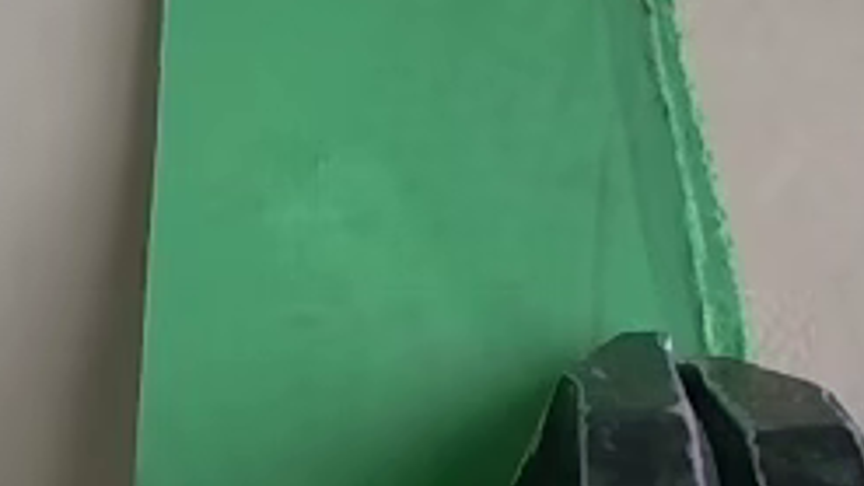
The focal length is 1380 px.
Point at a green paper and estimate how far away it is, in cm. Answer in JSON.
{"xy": [432, 162], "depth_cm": 11.6}
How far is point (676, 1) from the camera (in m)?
0.120
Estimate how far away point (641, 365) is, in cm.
9.4
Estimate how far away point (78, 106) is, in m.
0.121
